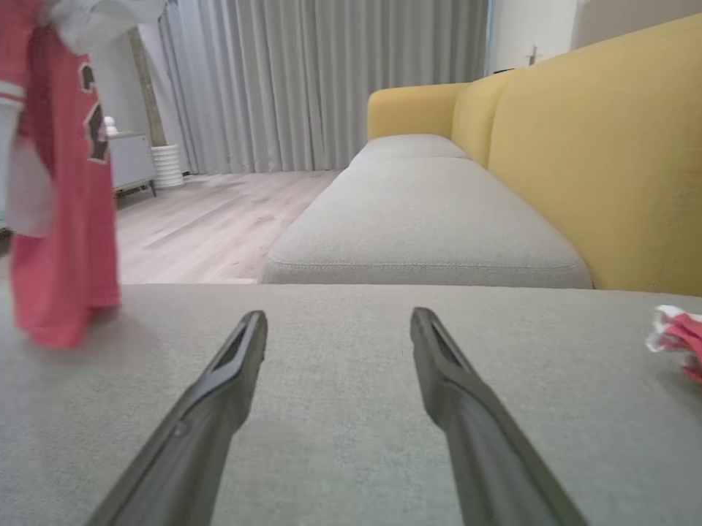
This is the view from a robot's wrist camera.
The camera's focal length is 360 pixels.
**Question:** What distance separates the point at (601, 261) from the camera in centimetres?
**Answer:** Depth: 58.9 centimetres.

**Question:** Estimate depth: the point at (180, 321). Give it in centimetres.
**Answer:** Roughly 35.2 centimetres from the viewpoint.

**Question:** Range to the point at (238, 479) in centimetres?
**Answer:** That's 18.6 centimetres.

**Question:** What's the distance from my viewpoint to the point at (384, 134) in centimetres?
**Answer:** 277.2 centimetres, roughly.

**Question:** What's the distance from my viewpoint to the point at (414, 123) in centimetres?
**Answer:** Depth: 266.9 centimetres.

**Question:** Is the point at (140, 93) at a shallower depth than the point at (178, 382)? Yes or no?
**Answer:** no

